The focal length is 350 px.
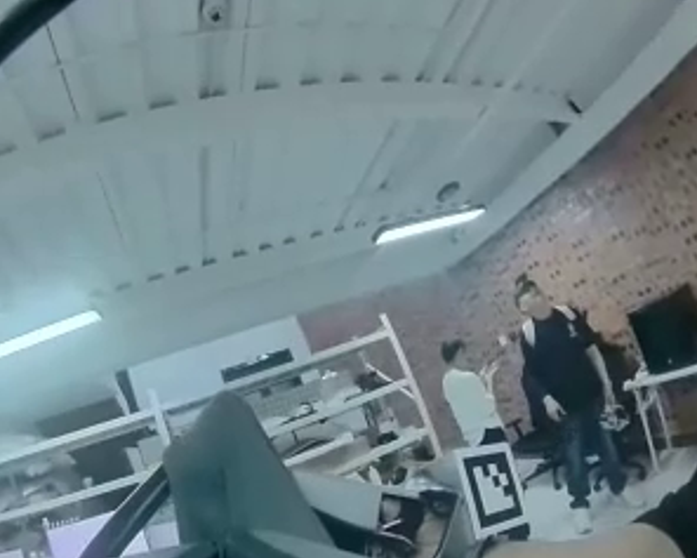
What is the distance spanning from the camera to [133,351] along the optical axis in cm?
259.3

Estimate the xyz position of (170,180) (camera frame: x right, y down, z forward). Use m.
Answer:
(-0.925, -0.584, 1.788)

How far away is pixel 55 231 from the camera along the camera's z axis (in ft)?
5.069

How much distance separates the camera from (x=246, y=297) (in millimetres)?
3157

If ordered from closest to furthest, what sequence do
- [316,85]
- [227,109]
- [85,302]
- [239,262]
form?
[227,109]
[316,85]
[85,302]
[239,262]

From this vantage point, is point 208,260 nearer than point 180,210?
No

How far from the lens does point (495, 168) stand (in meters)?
3.563

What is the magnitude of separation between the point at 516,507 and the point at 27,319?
303.9 cm

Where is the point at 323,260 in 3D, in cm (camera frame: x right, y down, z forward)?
(-23.7, -18.8, 359.2)

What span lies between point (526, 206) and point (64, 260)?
4.021 m

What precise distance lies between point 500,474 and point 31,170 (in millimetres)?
1692

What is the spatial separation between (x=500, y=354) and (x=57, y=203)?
14.605 ft

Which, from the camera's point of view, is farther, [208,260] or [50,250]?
[208,260]

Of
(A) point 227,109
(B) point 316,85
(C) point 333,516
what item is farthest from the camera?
(B) point 316,85

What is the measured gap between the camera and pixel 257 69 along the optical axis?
153.4 cm

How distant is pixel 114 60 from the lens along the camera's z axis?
109.4 centimetres

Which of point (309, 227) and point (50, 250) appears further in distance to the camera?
point (309, 227)

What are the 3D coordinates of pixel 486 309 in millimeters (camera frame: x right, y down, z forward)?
(1624, 316, 4338)

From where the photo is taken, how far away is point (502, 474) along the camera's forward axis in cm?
24.3

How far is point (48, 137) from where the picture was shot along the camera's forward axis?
1.138 metres

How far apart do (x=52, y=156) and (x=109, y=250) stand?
3.147 feet

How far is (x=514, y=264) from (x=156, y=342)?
12.012 ft

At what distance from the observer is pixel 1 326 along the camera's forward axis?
5.875ft
